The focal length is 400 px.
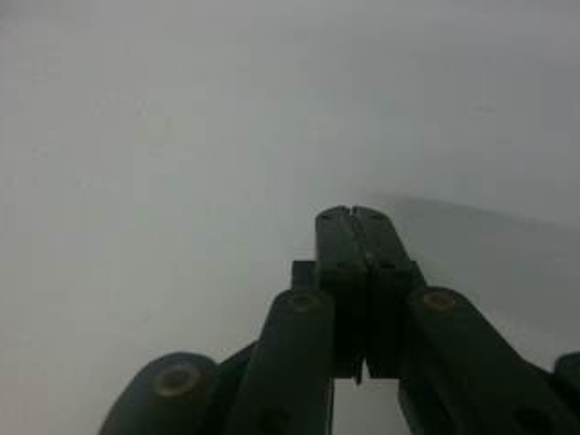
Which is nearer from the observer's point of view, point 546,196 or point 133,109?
point 546,196

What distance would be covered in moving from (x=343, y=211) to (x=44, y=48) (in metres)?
0.156

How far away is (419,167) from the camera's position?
4.52 inches

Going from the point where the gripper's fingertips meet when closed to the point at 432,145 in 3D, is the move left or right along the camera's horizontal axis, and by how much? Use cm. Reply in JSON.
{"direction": "right", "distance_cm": 2.6}

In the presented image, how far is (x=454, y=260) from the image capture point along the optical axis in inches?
4.29

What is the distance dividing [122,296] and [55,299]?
34mm

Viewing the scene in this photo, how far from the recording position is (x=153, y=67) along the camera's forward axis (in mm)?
156

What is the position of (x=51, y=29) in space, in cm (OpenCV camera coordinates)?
(-10.5, -8.3, 17.9)

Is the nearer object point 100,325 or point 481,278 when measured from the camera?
point 481,278

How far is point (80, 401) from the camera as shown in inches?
6.00

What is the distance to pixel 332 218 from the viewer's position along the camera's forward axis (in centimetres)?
9.9

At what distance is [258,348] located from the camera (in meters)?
0.060

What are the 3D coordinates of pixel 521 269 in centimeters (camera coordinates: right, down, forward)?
(6.3, 1.4, 10.3)

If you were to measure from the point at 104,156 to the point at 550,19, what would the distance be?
159 millimetres

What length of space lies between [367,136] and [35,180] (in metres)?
0.142

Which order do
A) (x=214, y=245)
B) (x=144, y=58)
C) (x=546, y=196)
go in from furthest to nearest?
(x=144, y=58) → (x=214, y=245) → (x=546, y=196)

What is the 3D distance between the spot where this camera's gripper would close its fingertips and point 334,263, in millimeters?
35

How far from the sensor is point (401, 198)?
11.6cm

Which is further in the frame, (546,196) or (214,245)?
(214,245)

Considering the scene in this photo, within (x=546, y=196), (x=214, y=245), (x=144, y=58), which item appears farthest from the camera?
(x=144, y=58)

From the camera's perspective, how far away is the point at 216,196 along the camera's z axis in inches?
5.50

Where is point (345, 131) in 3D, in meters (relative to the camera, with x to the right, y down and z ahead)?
(0.018, -0.027, 0.124)

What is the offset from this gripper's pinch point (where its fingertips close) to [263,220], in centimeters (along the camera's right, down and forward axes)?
(-2.4, -0.5, 2.0)

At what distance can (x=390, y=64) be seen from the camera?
0.397 ft

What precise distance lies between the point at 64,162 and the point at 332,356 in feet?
0.503

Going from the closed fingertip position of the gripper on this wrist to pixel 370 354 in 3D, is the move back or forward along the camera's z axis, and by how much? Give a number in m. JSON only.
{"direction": "back", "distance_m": 0.034}

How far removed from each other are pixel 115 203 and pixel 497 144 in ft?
0.445
